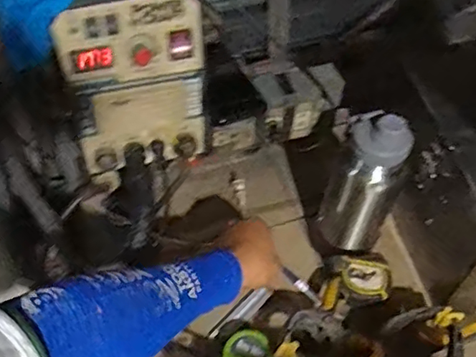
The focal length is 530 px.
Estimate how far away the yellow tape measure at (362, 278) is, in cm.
75.7
